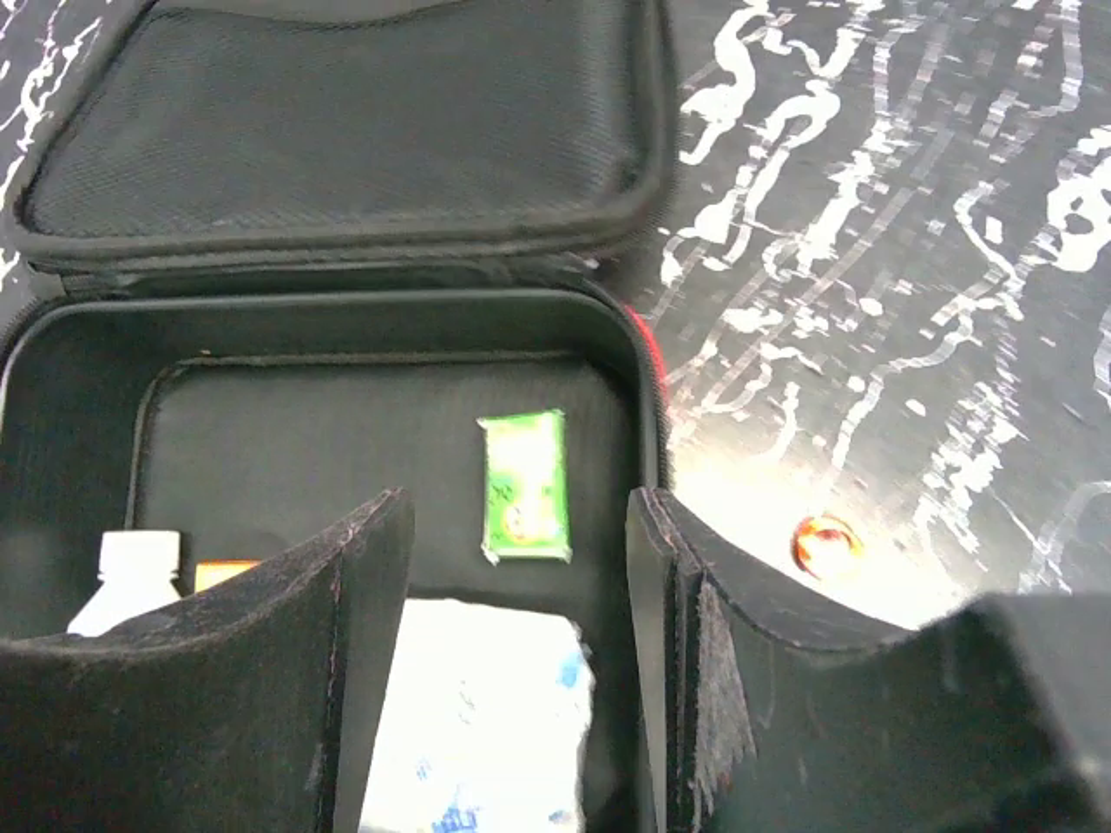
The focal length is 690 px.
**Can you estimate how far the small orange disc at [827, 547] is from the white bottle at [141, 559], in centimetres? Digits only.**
28.8

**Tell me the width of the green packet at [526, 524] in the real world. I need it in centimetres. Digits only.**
3.2

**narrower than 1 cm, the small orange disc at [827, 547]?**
No.

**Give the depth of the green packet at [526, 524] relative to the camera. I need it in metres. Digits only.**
0.275

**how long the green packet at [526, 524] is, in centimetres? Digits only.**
5.7

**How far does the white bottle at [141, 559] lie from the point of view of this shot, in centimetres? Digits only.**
28.2

